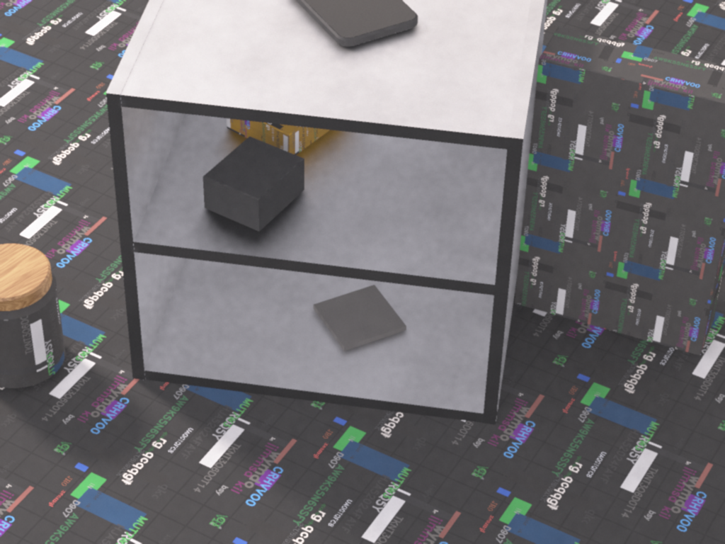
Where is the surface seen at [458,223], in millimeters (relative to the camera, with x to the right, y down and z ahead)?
(80, -41, 1478)

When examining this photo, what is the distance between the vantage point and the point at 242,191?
1449 millimetres

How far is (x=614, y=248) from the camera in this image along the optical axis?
1555mm

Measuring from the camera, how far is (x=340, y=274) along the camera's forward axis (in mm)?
1440

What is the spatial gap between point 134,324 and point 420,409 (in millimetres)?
256

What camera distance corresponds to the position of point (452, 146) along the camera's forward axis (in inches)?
61.35

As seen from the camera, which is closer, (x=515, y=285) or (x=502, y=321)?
(x=502, y=321)

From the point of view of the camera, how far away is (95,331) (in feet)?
5.257

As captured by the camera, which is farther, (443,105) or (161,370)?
(161,370)

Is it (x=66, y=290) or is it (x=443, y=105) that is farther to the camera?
(x=66, y=290)

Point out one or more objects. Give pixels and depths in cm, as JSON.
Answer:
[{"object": "box", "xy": [253, 183], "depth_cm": 145.7}]

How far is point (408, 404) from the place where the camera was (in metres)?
1.525

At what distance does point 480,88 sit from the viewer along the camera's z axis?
1371 mm

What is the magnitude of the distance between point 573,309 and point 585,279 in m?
0.041

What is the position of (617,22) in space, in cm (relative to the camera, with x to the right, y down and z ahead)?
(29.0, -28.3, 200.5)

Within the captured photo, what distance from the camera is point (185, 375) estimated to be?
1546 millimetres

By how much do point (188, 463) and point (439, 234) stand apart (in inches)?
11.21

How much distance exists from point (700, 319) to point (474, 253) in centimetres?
24.6
